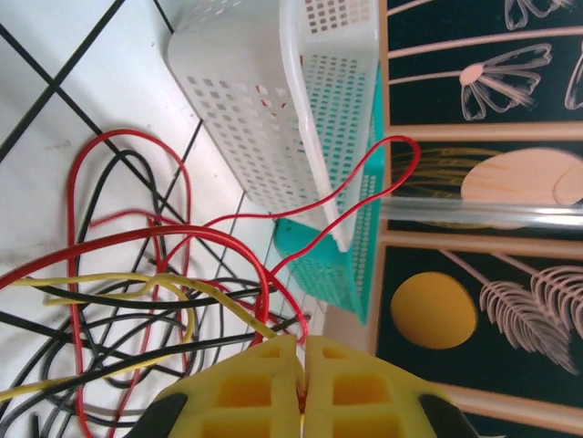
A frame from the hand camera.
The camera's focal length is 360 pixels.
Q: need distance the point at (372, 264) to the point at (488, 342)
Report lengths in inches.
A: 13.8 in.
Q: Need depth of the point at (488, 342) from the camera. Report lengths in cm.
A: 75.2 cm.
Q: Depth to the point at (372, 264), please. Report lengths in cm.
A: 63.2 cm.
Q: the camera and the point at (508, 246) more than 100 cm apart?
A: Nope.
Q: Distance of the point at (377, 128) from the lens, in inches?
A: 25.7 in.
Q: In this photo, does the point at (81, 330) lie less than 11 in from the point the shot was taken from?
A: Yep.
